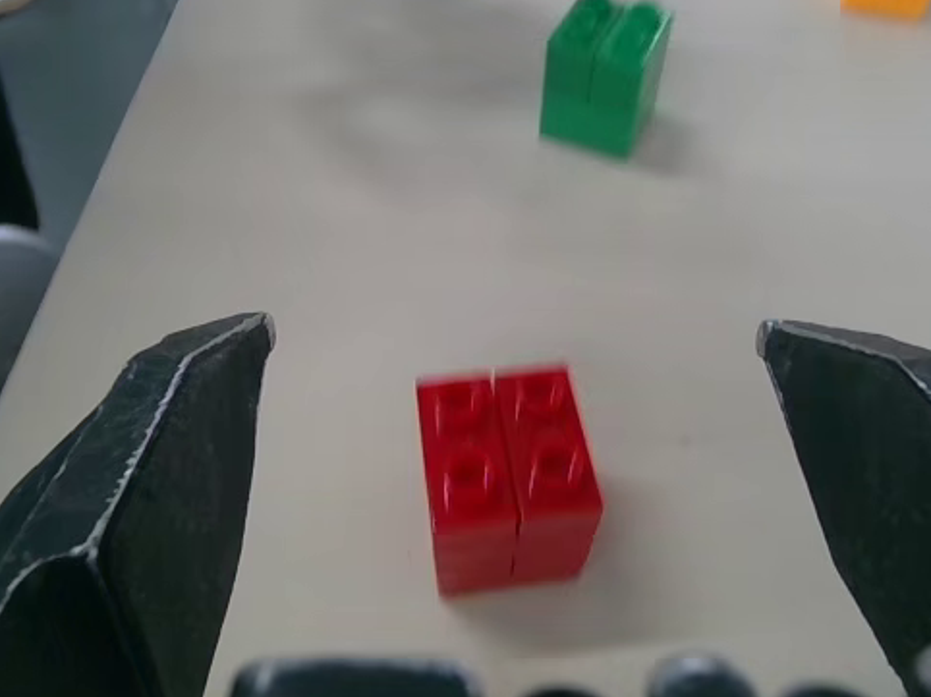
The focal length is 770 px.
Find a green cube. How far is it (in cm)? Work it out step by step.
Position in the image: (609, 49)
Endpoints: (585, 146), (616, 5)
Span in pixels = sqrt((616 - 585)^2 + (146 - 5)^2) = 144 px
Physical span: about 4.5 cm
Depth = focal length * physical span / span in pixels = 770 * 4.5 / 144 = 24.1 cm
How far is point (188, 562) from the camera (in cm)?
7.0
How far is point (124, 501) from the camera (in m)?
0.060
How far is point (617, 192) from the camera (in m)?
0.241
